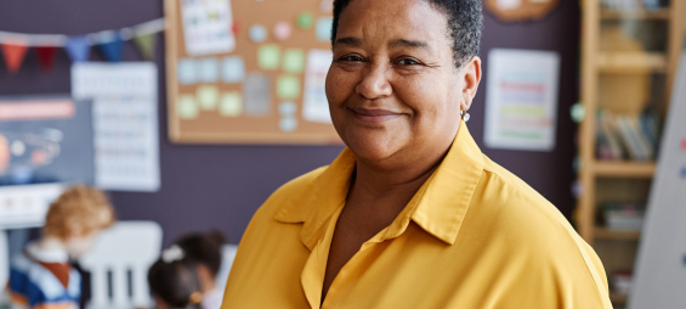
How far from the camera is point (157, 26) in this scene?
3.13 m

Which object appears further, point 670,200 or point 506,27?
point 506,27

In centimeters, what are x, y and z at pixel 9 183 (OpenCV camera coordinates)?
(-166, 14, 296)

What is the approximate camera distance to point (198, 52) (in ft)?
10.2

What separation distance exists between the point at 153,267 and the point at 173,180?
3.91 feet

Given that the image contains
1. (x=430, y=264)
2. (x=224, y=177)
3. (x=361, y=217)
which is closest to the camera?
(x=430, y=264)

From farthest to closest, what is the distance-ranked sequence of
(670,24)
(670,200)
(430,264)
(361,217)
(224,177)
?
(224,177), (670,24), (670,200), (361,217), (430,264)

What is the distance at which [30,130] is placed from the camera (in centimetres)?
303

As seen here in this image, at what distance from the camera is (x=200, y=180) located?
324 cm

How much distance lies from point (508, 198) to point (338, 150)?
2343 millimetres

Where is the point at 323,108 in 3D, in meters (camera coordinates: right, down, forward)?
(-0.10, -0.24, 3.07)

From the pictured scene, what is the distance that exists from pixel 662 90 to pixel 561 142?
0.49 metres

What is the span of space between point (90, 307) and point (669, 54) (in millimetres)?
2938

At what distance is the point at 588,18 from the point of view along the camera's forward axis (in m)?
2.57

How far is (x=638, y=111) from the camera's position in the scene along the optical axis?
2.67 meters

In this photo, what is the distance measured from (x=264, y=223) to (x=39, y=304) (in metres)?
1.66

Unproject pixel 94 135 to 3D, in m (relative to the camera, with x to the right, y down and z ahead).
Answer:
(-1.30, -0.10, 3.12)

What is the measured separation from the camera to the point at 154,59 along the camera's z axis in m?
3.16

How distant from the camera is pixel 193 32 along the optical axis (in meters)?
3.10

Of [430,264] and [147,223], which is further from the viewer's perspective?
[147,223]

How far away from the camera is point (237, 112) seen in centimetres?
314

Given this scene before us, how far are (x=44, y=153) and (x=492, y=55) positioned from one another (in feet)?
7.54

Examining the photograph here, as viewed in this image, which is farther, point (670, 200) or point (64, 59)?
point (64, 59)
